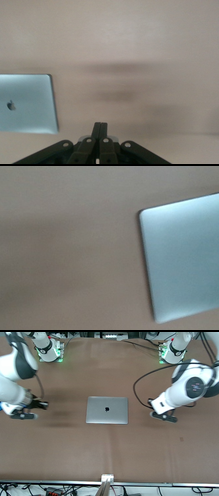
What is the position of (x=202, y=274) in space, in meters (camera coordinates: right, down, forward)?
(0.167, 0.049, 0.465)

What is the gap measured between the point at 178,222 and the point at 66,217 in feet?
0.604

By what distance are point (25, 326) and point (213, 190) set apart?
15.37 inches

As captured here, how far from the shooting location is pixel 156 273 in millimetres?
446

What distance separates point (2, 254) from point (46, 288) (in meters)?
0.089

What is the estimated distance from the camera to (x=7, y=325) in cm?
41.8

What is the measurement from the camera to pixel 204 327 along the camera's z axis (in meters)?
0.502

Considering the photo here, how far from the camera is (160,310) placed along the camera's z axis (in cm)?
46.6

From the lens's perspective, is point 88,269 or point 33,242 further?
point 88,269

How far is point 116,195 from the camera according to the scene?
1.323 feet

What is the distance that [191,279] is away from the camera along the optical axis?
0.463 m

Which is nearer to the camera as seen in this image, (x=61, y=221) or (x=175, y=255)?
(x=61, y=221)

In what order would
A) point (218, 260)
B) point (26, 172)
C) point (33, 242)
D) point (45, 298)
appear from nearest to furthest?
1. point (26, 172)
2. point (33, 242)
3. point (45, 298)
4. point (218, 260)

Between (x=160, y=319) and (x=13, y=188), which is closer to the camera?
(x=13, y=188)

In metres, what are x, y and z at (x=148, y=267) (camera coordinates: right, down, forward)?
(0.067, 0.034, 0.441)

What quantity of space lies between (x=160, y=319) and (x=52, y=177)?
0.311 meters

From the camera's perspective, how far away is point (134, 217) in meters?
0.417

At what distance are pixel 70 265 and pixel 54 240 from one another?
0.050 m

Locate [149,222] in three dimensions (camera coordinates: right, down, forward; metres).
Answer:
(0.065, -0.041, 0.421)

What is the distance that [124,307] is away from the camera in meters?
0.455

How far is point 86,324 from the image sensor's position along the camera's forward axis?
44.9cm

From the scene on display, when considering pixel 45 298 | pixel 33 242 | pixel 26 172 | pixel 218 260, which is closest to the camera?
pixel 26 172

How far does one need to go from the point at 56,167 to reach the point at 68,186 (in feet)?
0.102
